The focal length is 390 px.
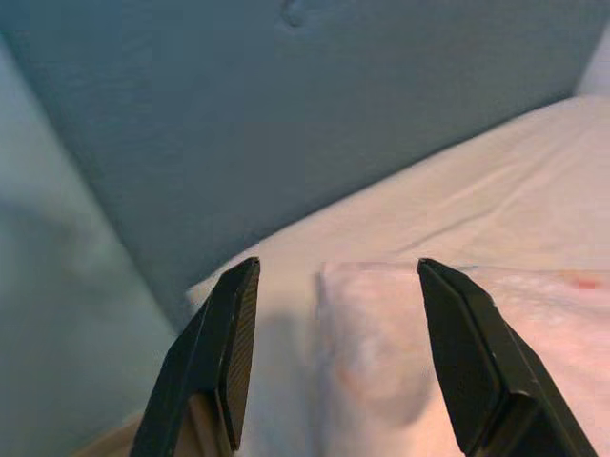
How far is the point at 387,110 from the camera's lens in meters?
0.47

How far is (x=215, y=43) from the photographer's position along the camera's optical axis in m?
0.32

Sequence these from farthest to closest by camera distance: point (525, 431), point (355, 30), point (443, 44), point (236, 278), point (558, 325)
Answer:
point (443, 44), point (355, 30), point (558, 325), point (236, 278), point (525, 431)

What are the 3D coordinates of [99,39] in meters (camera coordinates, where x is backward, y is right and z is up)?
(-0.273, -0.148, 0.134)

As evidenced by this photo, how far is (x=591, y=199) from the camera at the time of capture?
46.8 cm

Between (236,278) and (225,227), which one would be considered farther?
(225,227)

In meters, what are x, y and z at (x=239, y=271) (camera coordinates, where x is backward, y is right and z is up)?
(-0.097, -0.017, -0.012)

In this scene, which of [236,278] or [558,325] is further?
[558,325]

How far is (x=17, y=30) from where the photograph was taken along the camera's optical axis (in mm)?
250

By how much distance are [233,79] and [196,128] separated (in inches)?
2.15

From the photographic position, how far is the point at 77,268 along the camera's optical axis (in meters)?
0.47

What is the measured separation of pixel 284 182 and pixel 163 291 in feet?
0.63

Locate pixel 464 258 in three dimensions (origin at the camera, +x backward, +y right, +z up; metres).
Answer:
(-0.405, 0.168, -0.036)

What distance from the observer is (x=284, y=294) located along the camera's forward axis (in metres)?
0.37

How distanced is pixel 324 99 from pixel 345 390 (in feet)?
0.95

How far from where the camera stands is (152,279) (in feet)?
1.42

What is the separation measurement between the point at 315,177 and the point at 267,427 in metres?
0.28

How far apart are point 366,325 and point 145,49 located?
0.26 m

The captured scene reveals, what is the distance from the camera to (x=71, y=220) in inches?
16.91

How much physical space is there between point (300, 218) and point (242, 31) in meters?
0.23

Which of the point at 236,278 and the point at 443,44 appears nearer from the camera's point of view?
the point at 236,278

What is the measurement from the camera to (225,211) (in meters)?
0.42

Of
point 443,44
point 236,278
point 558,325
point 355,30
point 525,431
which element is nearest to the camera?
point 525,431
